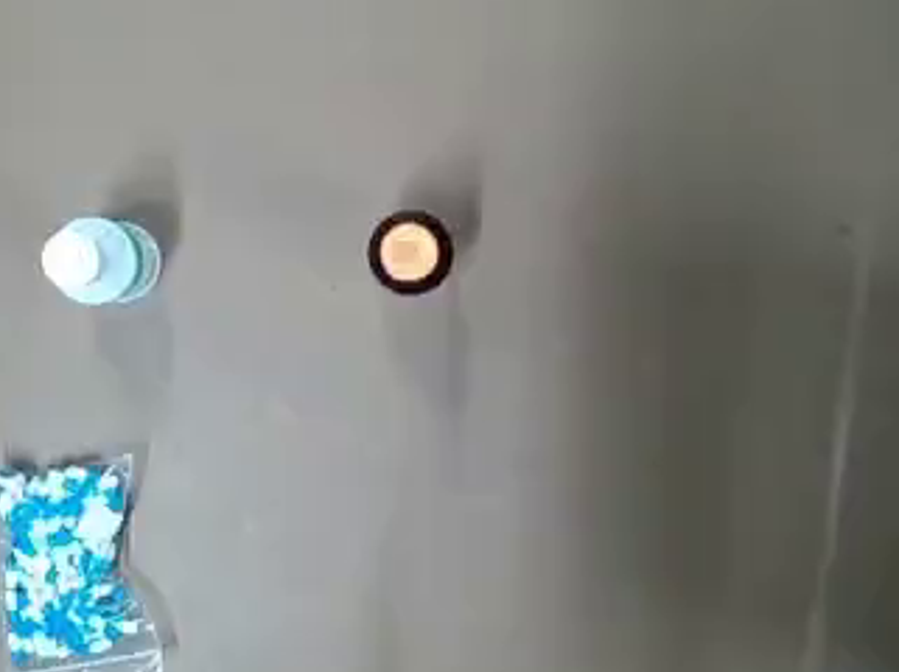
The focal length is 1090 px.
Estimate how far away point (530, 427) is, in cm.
64.7
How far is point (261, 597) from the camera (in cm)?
65.7
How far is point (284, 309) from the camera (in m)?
0.642
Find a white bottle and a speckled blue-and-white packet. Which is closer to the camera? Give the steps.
White bottle: at (99, 261), depth ≈ 55.1 cm
Speckled blue-and-white packet: at (74, 620), depth ≈ 65.0 cm
Comparison: 55.1 < 65.0
Closer: white bottle
